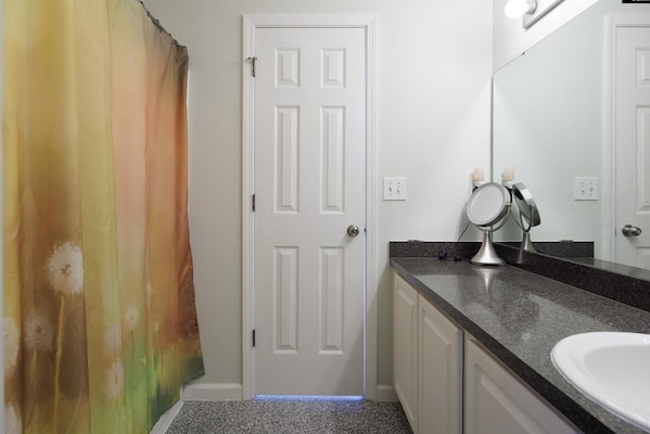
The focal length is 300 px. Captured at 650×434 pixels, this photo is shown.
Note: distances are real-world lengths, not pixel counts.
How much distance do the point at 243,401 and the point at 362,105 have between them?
5.92 ft

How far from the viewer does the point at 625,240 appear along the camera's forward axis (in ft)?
3.40

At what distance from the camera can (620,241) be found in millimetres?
1056

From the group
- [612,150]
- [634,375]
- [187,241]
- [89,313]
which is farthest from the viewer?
[187,241]

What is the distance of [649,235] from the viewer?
3.15ft

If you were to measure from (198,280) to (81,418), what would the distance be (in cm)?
91

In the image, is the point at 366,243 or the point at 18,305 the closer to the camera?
the point at 18,305

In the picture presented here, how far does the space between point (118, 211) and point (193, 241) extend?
64 centimetres

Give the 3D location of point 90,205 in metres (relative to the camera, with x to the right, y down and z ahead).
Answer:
(-0.70, -0.03, 0.88)

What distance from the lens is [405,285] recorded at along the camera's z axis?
1.48 m

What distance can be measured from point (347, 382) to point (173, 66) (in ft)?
6.43

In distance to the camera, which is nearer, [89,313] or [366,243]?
[89,313]

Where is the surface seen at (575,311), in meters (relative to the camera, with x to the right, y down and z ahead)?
(0.72, 0.27, 0.90)

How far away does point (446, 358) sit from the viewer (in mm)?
996

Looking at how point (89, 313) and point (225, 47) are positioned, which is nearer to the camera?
point (89, 313)

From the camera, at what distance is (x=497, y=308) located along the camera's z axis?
912 millimetres

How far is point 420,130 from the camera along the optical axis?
176 centimetres

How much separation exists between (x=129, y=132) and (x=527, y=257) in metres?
1.83

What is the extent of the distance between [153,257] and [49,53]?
2.78ft

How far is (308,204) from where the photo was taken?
5.70 ft

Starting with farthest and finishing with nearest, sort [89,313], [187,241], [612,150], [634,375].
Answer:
[187,241]
[612,150]
[89,313]
[634,375]

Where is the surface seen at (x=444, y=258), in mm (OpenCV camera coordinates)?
(662, 231, 1716)

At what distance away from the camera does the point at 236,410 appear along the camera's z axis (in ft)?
5.36
